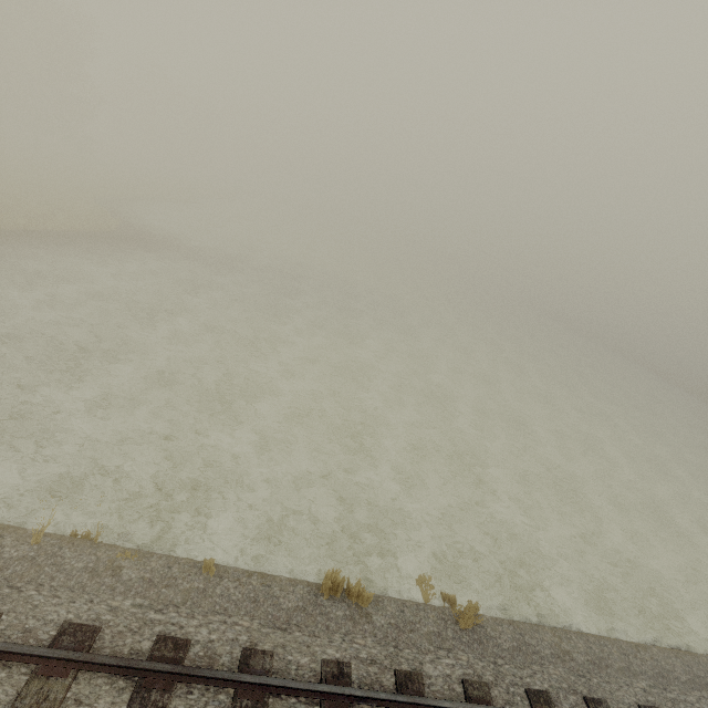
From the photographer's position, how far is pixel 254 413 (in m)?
13.7

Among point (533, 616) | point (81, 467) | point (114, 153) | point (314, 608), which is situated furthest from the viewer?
point (114, 153)

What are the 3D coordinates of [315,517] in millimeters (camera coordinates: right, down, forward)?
(-1135, 4851, 10523)

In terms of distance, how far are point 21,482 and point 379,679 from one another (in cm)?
904

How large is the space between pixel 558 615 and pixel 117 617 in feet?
37.5

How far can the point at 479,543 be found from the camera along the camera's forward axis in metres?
11.9

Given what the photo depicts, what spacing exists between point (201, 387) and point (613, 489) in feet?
68.0

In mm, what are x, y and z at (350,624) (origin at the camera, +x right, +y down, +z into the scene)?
(-78, 5465, 7152)

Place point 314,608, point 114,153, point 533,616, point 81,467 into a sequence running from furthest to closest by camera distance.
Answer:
point 114,153
point 533,616
point 81,467
point 314,608

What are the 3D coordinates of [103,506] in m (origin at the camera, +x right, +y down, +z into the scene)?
(-6.11, 3.71, 8.63)

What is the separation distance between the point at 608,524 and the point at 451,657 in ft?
40.5

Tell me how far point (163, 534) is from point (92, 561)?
2.05 meters

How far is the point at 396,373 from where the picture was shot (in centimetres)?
2153

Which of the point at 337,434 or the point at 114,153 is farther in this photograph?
the point at 114,153

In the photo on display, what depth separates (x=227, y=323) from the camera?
62.7ft

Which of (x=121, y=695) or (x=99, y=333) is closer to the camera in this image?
(x=121, y=695)

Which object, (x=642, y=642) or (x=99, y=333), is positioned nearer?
(x=642, y=642)

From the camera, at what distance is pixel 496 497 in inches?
566

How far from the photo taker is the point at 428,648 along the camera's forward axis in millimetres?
7227

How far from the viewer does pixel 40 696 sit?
15.8 ft

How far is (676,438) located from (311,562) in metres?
34.1

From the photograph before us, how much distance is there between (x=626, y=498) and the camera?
1802cm

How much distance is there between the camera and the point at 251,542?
9156mm
